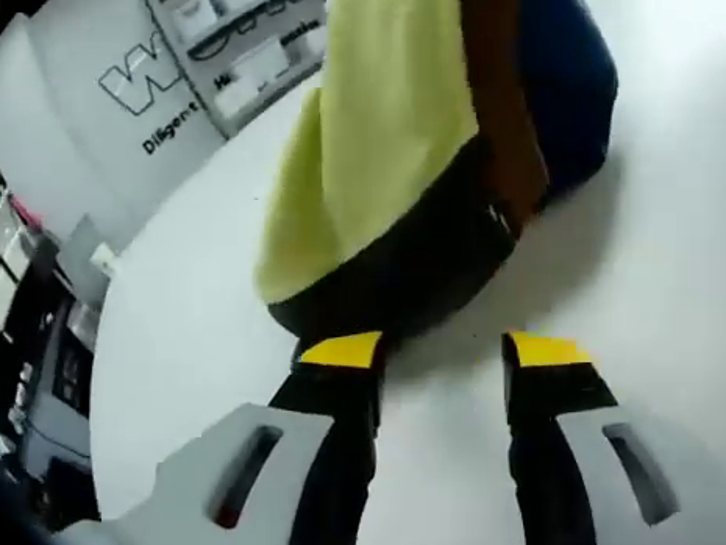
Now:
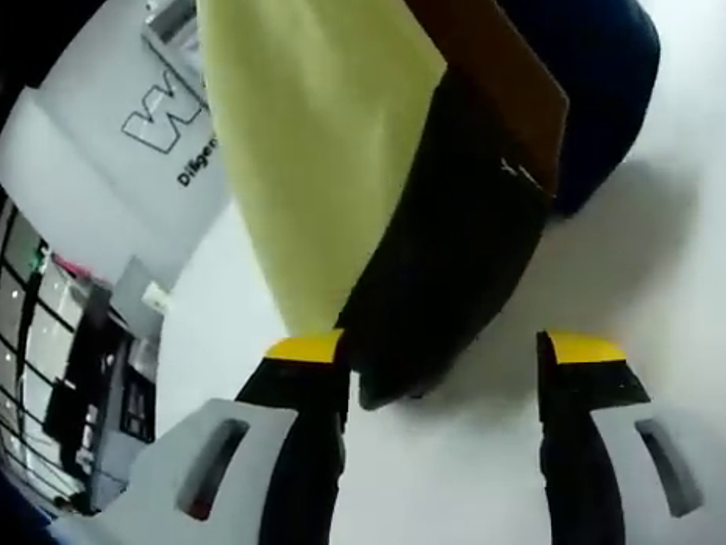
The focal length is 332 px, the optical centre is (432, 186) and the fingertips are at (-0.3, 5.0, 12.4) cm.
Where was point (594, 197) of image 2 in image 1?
[553, 203]
